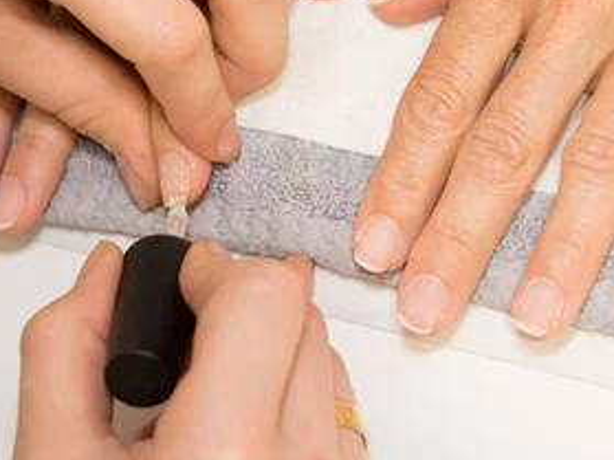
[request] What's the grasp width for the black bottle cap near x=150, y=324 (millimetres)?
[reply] approx. 18 mm
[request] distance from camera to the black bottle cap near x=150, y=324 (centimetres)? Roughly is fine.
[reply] approx. 43 cm
